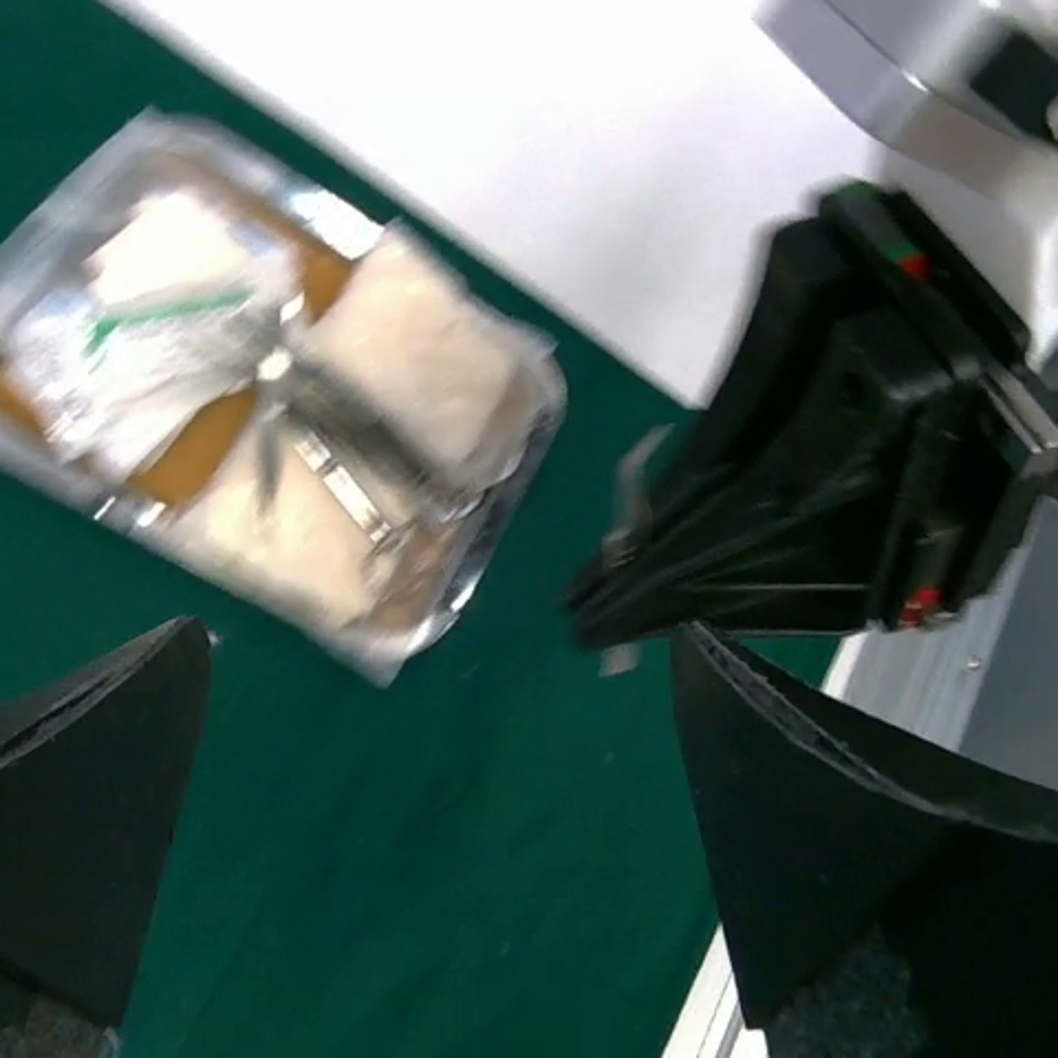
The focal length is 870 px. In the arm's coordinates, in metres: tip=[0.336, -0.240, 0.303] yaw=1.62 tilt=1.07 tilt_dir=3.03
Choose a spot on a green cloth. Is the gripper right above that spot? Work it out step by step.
Green cloth: pixel (448, 860)
Where the gripper would land: (300, 661)
Gap right in the image: about 0.075 m
Gap up in the image: about -0.096 m
Image right, in the arm's axes = (cos(yaw), sin(yaw)) = (cos(1.62), sin(1.62)) = (-0.049, 0.999)
Image up, in the arm's axes = (-sin(yaw), cos(yaw)) = (-0.999, -0.049)
Move = gap right * image right + gap up * image up = 0.075 * (-0.049, 0.999) + (-0.096) * (-0.999, -0.049) = (0.092, 0.080) m
Target = tip + move = (0.336, -0.240) + (0.092, 0.080) = (0.428, -0.160) m
Distance to move = sqrt(0.092^2 + 0.080^2) = 0.122 m
Lined up (within 0.02 m)? 0.122 >= 0.02, so no
